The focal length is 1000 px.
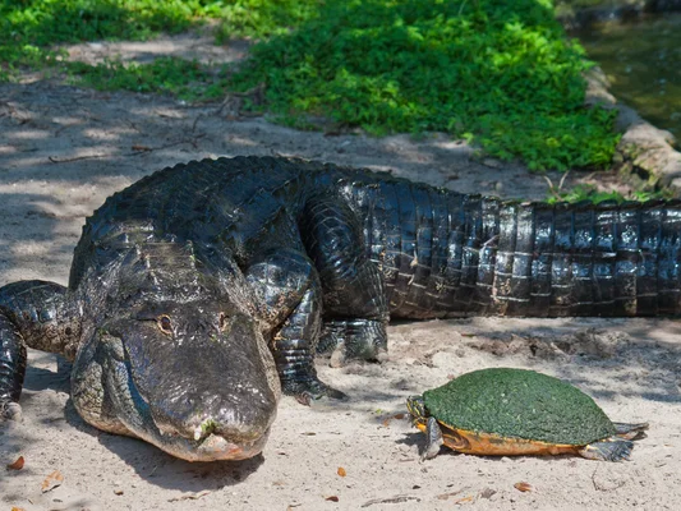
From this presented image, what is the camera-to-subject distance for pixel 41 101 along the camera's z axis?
335 inches

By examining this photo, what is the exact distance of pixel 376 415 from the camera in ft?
15.0

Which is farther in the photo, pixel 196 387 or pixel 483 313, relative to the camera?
pixel 483 313

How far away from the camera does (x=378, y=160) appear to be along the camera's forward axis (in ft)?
26.5

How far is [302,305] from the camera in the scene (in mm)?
5172

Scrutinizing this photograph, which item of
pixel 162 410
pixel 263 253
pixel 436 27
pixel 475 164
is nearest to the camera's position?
pixel 162 410

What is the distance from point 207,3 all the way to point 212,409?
8.34m

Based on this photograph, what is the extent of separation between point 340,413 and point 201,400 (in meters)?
1.08

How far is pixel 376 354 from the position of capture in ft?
18.0

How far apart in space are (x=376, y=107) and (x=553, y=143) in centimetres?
160

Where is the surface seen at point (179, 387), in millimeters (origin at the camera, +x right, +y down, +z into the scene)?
(-615, 505, 3809)

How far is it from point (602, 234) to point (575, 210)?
0.22 m

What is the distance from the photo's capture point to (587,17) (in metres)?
13.8

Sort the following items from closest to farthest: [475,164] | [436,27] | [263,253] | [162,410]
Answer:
[162,410] → [263,253] → [475,164] → [436,27]

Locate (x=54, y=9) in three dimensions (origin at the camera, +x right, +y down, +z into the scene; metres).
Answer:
(-3.05, -2.62, 10.62)

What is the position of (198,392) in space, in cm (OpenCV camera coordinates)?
(-54, 52, 376)

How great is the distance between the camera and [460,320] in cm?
606

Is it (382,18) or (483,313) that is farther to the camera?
(382,18)

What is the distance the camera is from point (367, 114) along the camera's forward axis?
865 cm

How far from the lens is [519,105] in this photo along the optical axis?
894 cm

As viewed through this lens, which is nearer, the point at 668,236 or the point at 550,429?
the point at 550,429

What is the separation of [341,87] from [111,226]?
4454 millimetres

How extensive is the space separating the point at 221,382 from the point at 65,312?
47.9 inches
